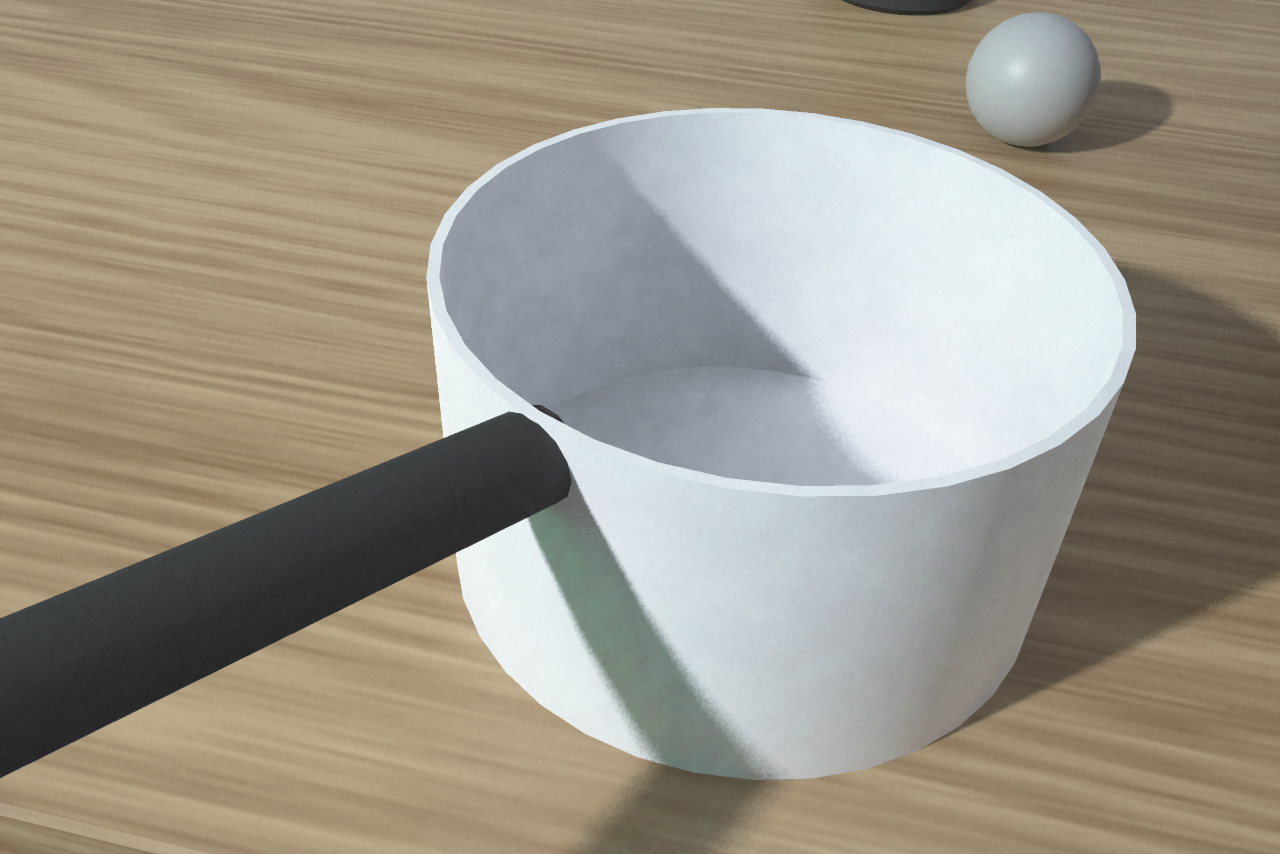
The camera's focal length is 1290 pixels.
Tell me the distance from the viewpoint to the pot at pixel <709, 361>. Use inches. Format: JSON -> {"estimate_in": 17.0}
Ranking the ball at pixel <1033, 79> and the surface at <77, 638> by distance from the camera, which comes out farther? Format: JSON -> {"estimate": "ball at pixel <1033, 79>"}
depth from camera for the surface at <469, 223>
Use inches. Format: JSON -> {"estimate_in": 13.2}
